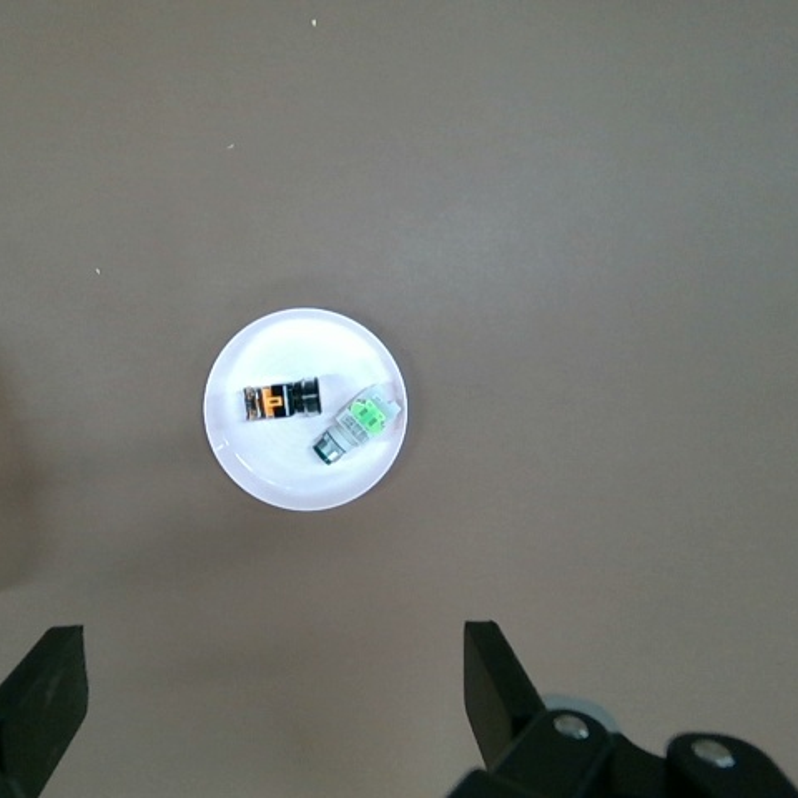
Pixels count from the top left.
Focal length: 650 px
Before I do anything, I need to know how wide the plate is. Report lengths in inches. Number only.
7.3

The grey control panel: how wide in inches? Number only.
can't see any grey control panel

